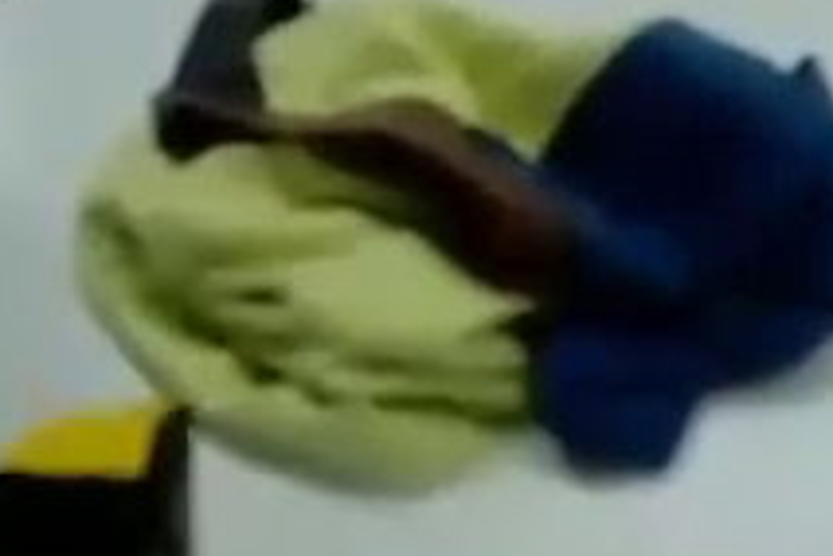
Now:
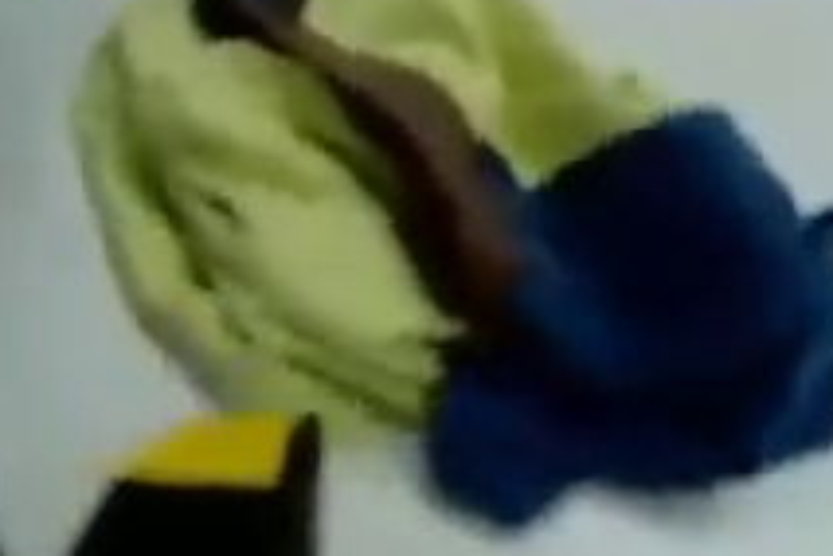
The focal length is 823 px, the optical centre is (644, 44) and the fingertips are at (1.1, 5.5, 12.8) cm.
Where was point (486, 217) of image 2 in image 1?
[509, 183]
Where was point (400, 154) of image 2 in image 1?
[404, 172]
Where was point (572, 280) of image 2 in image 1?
[607, 209]
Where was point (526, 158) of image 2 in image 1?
[518, 130]
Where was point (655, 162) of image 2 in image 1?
[632, 80]
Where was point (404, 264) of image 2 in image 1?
[447, 267]
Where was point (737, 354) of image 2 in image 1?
[781, 212]
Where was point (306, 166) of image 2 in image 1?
[322, 225]
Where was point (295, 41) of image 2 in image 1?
[268, 123]
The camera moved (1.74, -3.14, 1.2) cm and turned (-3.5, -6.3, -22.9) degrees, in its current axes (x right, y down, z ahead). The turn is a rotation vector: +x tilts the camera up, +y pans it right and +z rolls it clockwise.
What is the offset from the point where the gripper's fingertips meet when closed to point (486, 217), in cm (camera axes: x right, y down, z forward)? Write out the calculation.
Same point in image 1: (509, 183)
Lens distortion: small
Without the rotation = (509, 183) rotated by (3.5, 6.3, 22.9) degrees = (566, 87)
Shift in y = 87 - 217 = -130 px
Pixels from centre = 87 - 44 = 43 px
Depth = (focal length · move down - pixels from centre · move ahead) / shift = (823 · (-3.14) - 43 · 1.2) / (-130) = (-2584.22 - 51.6) / (-130) = -2635.82 / (-130) = 20.3 cm
Right of the camera ≈ -4.0 cm
Down from the camera ≈ 4.4 cm
Offset = (right, down, depth) - fingertips = (-4.0, 4.4, 20.3) - (1.1, 5.5, 12.8) = (-5.1, -1.1, 7.5) cm
Would the fingertips close on that exact spot? no
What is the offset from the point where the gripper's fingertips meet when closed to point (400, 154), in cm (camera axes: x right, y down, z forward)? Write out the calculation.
Same point in image 1: (404, 172)
Lens distortion: small
Without the rotation = (404, 172) rotated by (3.5, 6.3, 22.9) degrees = (478, 37)
Shift in y = 37 - 154 = -117 px
Pixels from centre = 37 - 44 = -7 px
Depth = (focal length · move down - pixels from centre · move ahead) / shift = (823 · (-3.14) - (-7) · 1.2) / (-117) = (-2584.22 - (-8.4)) / (-117) = -2575.82 / (-117) = 22.0 cm
Right of the camera ≈ -6.8 cm
Down from the camera ≈ 3.0 cm
Offset = (right, down, depth) - fingertips = (-6.8, 3.0, 22.0) - (1.1, 5.5, 12.8) = (-7.9, -2.5, 9.2) cm
Would the fingertips close on that exact spot? no
